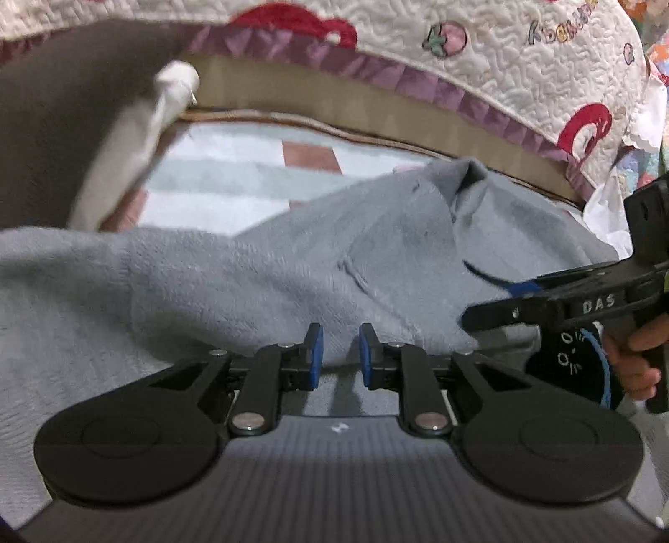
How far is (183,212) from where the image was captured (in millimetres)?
261

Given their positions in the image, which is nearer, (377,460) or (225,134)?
(377,460)

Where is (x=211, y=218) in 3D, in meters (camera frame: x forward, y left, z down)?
(0.266, 0.114, -0.037)

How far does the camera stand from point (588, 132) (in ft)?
1.615

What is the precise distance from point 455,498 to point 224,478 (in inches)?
1.62

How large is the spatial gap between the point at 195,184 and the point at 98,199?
0.122 meters

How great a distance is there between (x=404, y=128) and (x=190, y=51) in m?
0.365

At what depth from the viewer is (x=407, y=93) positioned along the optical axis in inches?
17.24

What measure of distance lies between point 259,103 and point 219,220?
9.88 inches

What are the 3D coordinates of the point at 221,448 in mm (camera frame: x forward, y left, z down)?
(52, 23, 38)

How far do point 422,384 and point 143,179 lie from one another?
0.315 m

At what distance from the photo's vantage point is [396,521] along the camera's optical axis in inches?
1.38

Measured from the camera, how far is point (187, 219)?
0.255 m

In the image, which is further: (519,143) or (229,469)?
(519,143)

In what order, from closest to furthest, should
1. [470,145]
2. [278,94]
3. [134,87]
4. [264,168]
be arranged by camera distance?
[134,87] → [264,168] → [278,94] → [470,145]

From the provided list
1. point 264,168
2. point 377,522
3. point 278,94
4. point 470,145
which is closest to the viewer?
point 377,522

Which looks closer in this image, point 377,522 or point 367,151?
point 377,522

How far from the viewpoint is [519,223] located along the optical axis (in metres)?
0.374

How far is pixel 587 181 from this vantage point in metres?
0.631

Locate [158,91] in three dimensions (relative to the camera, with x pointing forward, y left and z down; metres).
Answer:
(0.254, 0.188, -0.178)

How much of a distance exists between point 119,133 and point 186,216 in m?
0.101

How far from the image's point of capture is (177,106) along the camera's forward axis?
0.288m

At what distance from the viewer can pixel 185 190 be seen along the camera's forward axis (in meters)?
0.279
